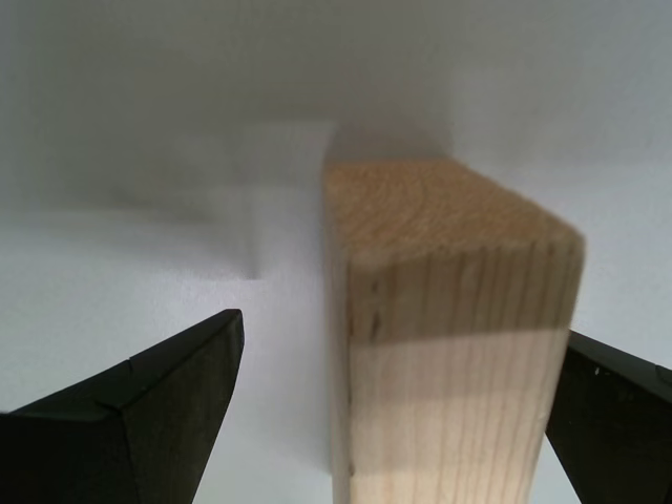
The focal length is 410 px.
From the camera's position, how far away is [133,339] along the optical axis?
0.13m

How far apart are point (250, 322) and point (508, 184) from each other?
8.8cm

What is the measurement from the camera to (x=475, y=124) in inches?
4.29

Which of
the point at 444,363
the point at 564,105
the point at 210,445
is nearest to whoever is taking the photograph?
the point at 444,363

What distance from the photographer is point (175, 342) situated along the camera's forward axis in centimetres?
8.2

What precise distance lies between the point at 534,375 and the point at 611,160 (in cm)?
8.3

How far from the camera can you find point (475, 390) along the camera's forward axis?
6.7cm

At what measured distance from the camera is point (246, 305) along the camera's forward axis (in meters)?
0.13

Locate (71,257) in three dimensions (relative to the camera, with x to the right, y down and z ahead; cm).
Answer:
(-7.6, 0.1, 11.4)

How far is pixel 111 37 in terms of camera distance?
0.304 ft

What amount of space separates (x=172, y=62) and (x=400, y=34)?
0.180 ft

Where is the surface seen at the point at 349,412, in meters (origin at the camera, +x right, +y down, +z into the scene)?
(0.001, 0.026, 0.067)

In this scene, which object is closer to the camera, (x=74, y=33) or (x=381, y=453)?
(x=381, y=453)

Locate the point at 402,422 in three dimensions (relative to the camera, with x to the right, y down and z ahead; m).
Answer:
(0.010, 0.028, 0.068)

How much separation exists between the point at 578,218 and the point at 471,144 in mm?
43

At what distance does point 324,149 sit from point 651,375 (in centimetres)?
8.5

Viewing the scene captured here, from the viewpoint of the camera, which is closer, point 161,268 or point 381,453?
point 381,453

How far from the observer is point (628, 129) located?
11.4 centimetres

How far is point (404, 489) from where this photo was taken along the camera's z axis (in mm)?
75

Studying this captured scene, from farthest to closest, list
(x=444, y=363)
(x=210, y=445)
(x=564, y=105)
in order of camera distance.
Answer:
(x=564, y=105) → (x=210, y=445) → (x=444, y=363)

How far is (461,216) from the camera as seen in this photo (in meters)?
0.07

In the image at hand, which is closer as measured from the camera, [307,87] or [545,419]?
[545,419]
